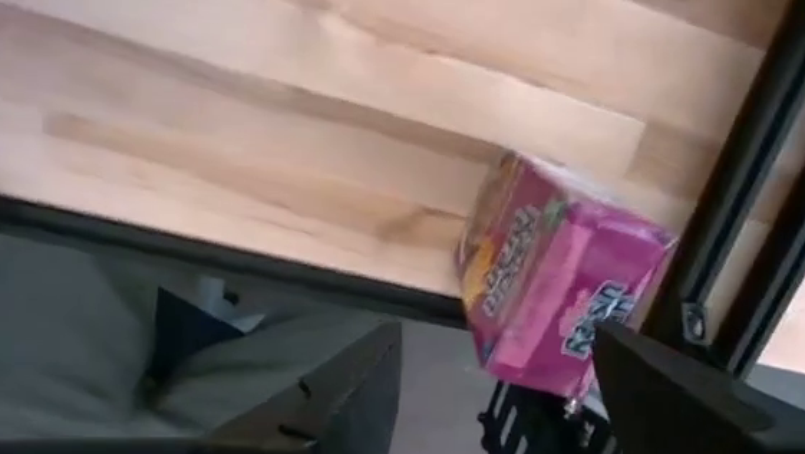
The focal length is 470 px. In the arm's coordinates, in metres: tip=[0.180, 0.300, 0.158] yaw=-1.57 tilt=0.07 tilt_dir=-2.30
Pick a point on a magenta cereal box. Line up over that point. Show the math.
Magenta cereal box: pixel (560, 256)
Spot straight below the gripper: (460, 177)
Gap right in the picture: about 0.025 m
Gap up in the picture: about 0.002 m
Picture right, in the arm's axes = (cos(yaw), sin(yaw)) = (cos(-1.57), sin(-1.57)) = (0.001, -1.000)
Picture up, in the arm's axes = (-sin(yaw), cos(yaw)) = (1.000, 0.001)
Move = gap right * picture right + gap up * picture up = 0.025 * (0.001, -1.000) + 0.002 * (1.000, 0.001) = (0.002, -0.025) m
New position = tip + move = (0.180, 0.300) + (0.002, -0.025) = (0.182, 0.275) m
Distance to move = sqrt(0.002^2 + (-0.025)^2) = 0.025 m
Lined up before moving (within 0.02 m)? 0.025 >= 0.02, so no
